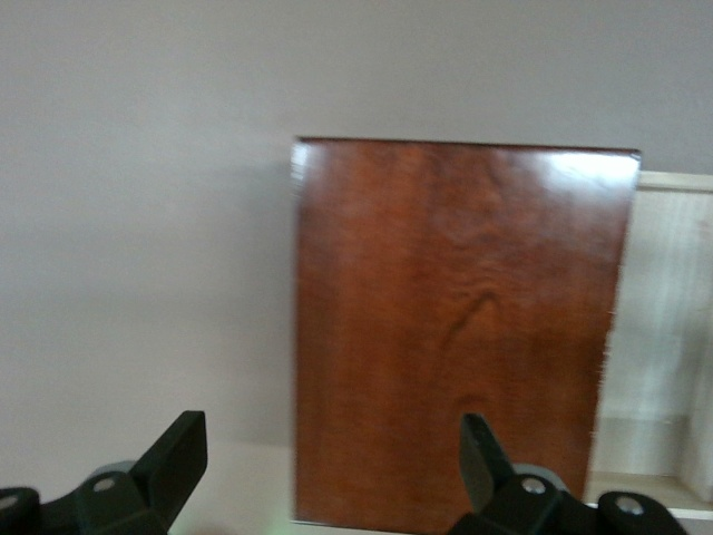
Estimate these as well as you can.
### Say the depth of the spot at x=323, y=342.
36.0 centimeters

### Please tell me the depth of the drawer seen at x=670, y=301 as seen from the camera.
42.2 centimeters

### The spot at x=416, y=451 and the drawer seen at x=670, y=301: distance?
29.1 centimeters

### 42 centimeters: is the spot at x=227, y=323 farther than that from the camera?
yes

